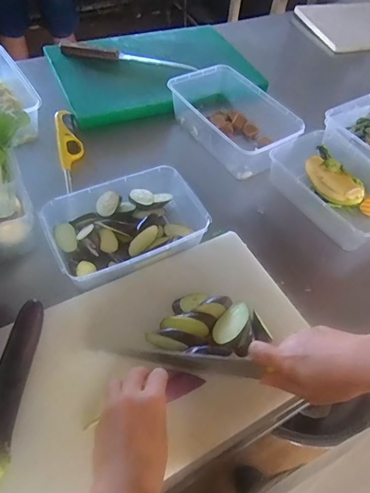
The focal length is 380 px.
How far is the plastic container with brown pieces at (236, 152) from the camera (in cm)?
72.7
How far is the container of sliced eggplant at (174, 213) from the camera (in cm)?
57.8
